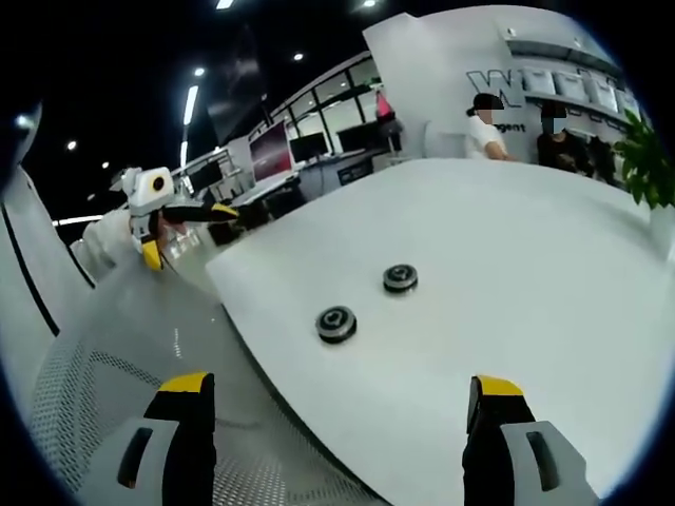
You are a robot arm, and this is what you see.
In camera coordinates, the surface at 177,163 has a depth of 3596 mm.
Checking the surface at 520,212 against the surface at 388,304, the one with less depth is the surface at 388,304.
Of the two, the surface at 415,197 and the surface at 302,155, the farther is the surface at 302,155.
